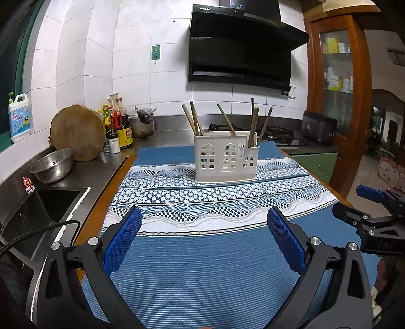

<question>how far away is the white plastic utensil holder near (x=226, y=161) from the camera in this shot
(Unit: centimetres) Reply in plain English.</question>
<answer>It's 44.4 centimetres away.</answer>
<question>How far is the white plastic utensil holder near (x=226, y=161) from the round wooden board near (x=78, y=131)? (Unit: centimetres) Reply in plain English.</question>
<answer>72.8 centimetres or so.</answer>
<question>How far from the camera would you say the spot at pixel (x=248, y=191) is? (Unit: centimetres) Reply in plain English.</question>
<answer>About 43.2 centimetres from the camera.</answer>
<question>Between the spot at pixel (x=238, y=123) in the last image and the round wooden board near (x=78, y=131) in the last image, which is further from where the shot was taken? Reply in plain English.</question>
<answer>The spot at pixel (x=238, y=123) in the last image is further.</answer>
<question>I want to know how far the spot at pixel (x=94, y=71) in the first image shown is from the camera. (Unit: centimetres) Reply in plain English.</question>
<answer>Looks like 68.0 centimetres.</answer>
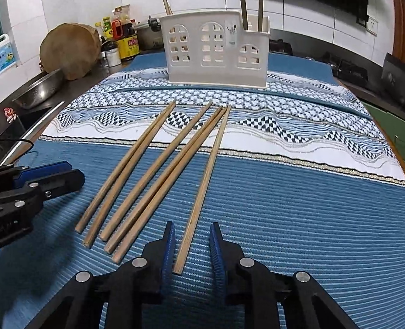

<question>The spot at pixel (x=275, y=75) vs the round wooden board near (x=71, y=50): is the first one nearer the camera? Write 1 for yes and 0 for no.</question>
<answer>1</answer>
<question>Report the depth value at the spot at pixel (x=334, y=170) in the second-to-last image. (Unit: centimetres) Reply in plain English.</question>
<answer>Close to 101.3 centimetres.</answer>
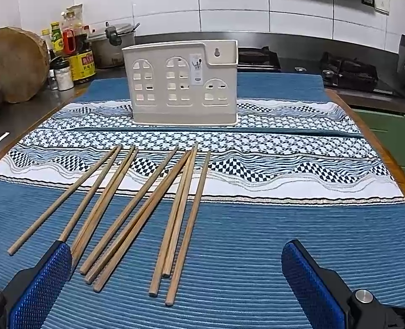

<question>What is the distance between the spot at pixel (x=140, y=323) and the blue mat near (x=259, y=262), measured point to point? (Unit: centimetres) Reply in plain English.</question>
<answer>roughly 11.9 centimetres</answer>
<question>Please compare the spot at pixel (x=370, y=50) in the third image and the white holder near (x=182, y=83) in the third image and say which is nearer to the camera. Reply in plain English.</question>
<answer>Pretty sure it's the white holder near (x=182, y=83) in the third image.</answer>
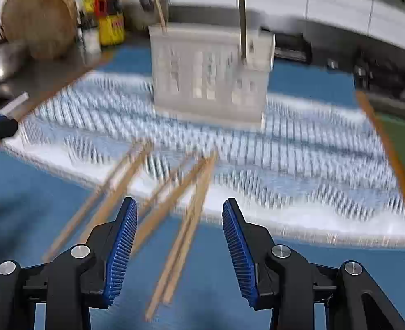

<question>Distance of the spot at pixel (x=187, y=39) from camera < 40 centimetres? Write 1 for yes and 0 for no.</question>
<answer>1</answer>
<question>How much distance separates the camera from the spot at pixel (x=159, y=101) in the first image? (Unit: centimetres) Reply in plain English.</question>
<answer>111.9 centimetres or so.</answer>
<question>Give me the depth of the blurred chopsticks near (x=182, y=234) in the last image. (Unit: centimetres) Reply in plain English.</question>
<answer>Around 26.3 centimetres.</answer>
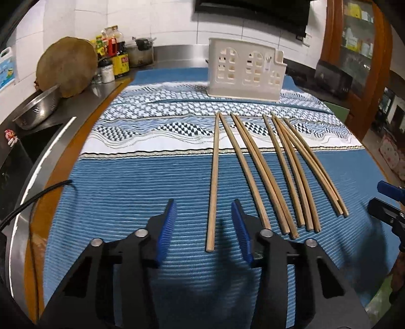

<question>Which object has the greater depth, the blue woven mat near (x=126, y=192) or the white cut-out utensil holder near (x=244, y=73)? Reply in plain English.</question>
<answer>I think the white cut-out utensil holder.</answer>
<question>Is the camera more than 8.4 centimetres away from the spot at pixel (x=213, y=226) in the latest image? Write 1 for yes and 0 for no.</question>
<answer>1</answer>
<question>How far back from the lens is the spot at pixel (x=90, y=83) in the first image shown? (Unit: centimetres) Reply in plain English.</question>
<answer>66.0 centimetres, roughly.</answer>
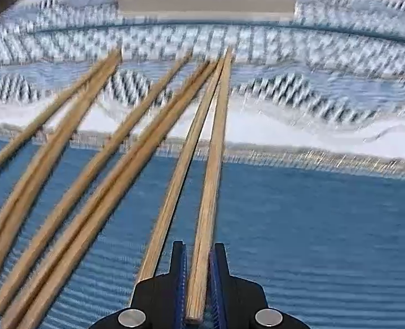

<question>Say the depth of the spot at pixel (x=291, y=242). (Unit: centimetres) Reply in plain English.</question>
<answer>Estimated at 15.7 centimetres.</answer>
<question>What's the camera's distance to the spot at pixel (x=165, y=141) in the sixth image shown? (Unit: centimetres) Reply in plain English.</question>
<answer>Looks like 20.9 centimetres.</answer>
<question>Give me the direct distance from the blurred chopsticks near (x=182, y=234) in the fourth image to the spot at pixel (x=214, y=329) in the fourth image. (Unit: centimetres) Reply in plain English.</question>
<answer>10.7 centimetres</answer>
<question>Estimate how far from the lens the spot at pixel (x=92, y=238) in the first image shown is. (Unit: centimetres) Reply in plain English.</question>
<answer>Maybe 6.3 centimetres.</answer>
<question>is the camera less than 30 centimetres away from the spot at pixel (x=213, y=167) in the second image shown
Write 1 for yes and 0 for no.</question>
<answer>1</answer>
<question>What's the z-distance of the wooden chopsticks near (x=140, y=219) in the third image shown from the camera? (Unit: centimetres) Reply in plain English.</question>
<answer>That's 26.7 centimetres.</answer>
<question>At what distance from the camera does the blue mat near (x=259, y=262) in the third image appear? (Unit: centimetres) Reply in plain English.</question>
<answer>22.5 centimetres, roughly.</answer>
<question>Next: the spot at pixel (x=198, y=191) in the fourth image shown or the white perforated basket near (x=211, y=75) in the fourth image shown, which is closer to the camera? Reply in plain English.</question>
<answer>The spot at pixel (x=198, y=191) in the fourth image shown, it seems.</answer>
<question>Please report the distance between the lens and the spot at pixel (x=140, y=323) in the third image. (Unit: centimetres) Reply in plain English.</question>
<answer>It's 17.5 centimetres away.</answer>
